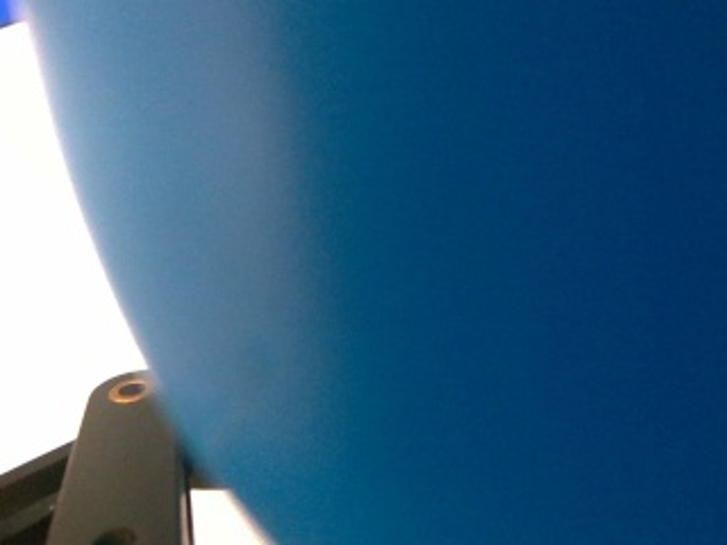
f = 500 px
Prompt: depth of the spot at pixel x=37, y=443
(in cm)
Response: 15.6 cm.

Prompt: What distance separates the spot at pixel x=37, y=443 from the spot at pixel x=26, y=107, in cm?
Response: 20.4 cm.

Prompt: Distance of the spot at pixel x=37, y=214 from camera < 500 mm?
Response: Yes.

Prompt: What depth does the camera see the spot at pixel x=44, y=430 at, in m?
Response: 0.159 m.

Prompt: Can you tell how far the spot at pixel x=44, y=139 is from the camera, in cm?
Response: 25.3 cm.

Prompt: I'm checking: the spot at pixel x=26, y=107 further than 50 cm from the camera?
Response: No.

